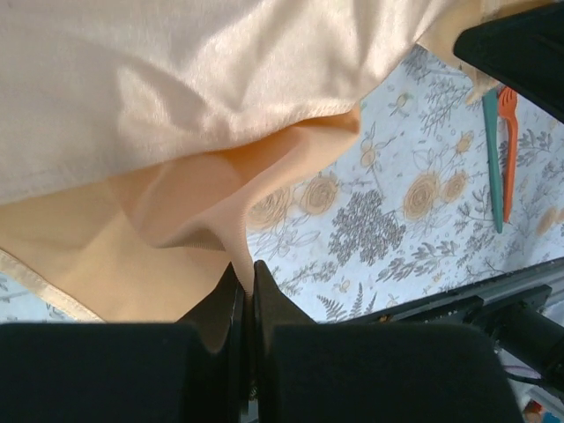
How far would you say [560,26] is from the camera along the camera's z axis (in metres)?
0.18

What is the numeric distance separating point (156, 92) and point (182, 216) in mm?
49

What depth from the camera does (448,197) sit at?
32.9 cm

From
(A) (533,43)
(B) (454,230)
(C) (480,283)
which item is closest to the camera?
(A) (533,43)

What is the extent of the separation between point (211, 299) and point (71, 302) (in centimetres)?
11.5

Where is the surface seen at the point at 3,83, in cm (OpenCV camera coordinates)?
(-9.6, -4.4, 12.3)

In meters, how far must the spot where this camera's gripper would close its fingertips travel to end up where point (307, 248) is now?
0.11

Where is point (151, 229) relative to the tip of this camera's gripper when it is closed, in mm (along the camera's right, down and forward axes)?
(-44, -13, 12)

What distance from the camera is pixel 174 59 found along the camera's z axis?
0.14 metres

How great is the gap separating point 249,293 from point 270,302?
0.01 metres

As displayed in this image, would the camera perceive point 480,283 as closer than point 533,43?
No

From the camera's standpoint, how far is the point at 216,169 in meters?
0.16

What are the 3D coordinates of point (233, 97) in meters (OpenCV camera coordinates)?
(-0.020, -0.045, 0.150)

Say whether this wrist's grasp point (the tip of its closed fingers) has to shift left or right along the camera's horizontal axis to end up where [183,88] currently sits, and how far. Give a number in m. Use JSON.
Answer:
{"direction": "left", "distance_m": 0.024}

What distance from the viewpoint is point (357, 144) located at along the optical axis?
0.24 meters

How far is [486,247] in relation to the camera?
0.41 metres

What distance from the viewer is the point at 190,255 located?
20.2 centimetres

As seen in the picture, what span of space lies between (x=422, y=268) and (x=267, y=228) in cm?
18.8

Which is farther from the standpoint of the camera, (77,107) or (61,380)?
(77,107)

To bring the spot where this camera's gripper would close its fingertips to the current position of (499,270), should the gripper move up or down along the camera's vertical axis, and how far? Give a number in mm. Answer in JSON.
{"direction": "down", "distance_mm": 48}

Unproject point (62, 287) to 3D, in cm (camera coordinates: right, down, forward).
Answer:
(-10.3, 3.6, 17.0)

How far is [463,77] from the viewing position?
275 mm

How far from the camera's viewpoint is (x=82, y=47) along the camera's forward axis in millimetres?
127

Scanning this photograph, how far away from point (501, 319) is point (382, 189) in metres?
0.33

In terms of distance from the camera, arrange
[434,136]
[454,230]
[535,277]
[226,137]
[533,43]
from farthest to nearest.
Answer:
[535,277], [454,230], [434,136], [533,43], [226,137]

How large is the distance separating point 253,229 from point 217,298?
0.13 meters
